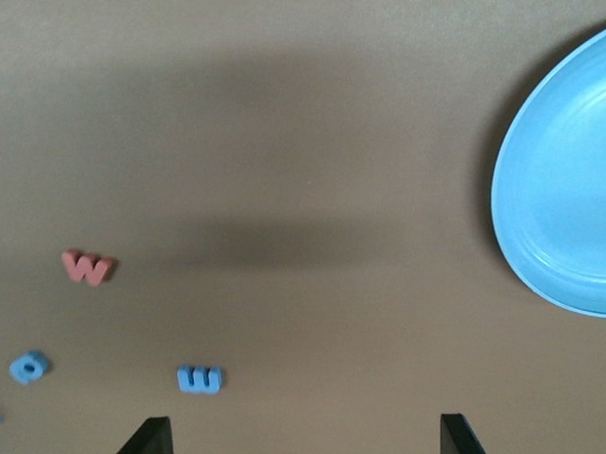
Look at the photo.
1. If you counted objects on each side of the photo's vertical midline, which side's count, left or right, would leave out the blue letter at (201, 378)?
right
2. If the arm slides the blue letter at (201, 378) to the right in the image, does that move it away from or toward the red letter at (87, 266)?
away from
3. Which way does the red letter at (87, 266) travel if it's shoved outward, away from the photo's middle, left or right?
left
